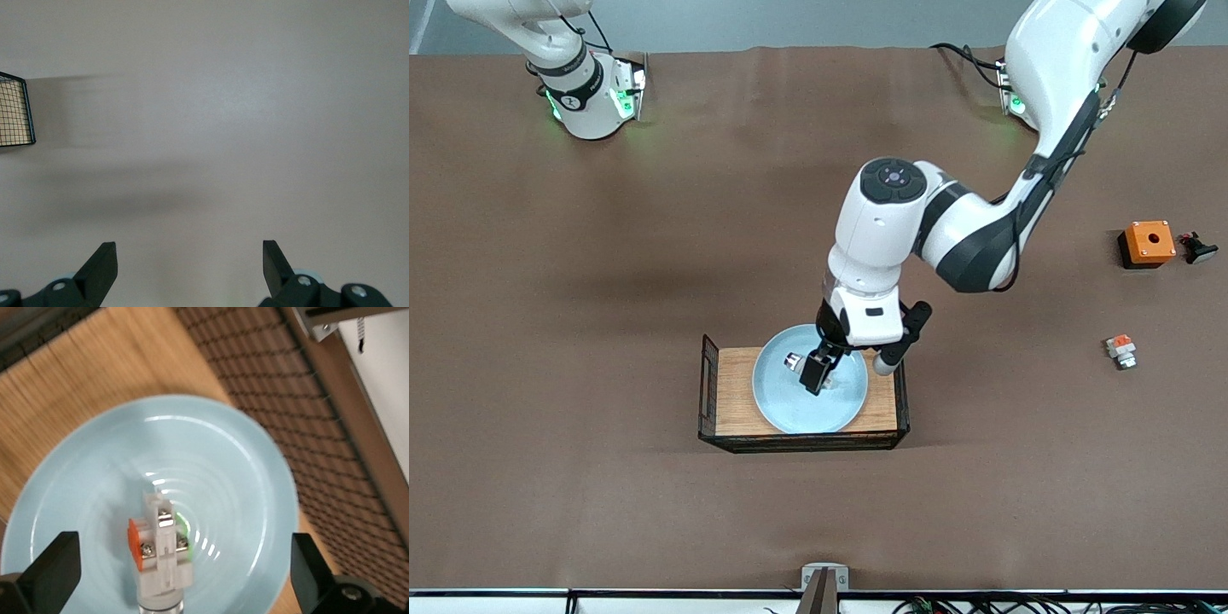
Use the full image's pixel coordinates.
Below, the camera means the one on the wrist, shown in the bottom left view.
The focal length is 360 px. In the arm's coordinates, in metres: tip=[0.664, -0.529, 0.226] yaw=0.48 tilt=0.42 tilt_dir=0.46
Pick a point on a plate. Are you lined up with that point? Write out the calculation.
Plate: at (215, 451)
Going straight down, the gripper lands at: (160, 522)
Offset right in the picture ≈ 0.045 m
Offset up in the picture ≈ 0.033 m
Picture right, in the arm's axes = (cos(yaw), sin(yaw)) = (cos(0.48), sin(0.48)) = (0.887, 0.462)
Picture up, in the arm's axes = (-sin(yaw), cos(yaw)) = (-0.462, 0.887)
Move = offset right * picture right + offset up * picture up = 0.045 * (0.887, 0.462) + 0.033 * (-0.462, 0.887) = (0.025, 0.050) m
New position = tip + move = (0.664, -0.529) + (0.025, 0.050) = (0.689, -0.479) m
Distance to move = sqrt(0.025^2 + 0.050^2) = 0.056 m
Lined up (within 0.02 m)? 0.056 >= 0.02, so no
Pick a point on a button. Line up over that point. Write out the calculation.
Button: at (162, 547)
Going straight down, the gripper lands at: (160, 522)
Offset right in the picture ≈ -0.001 m
Offset up in the picture ≈ -0.013 m
Picture right, in the arm's axes = (cos(yaw), sin(yaw)) = (cos(0.48), sin(0.48)) = (0.887, 0.462)
Picture up, in the arm's axes = (-sin(yaw), cos(yaw)) = (-0.462, 0.887)
Move = offset right * picture right + offset up * picture up = -0.001 * (0.887, 0.462) + (-0.013) * (-0.462, 0.887) = (0.005, -0.012) m
New position = tip + move = (0.664, -0.529) + (0.005, -0.012) = (0.669, -0.541) m
Distance to move = sqrt(0.005^2 + (-0.012)^2) = 0.013 m
Lined up already (within 0.02 m)? 0.013 < 0.02, so yes
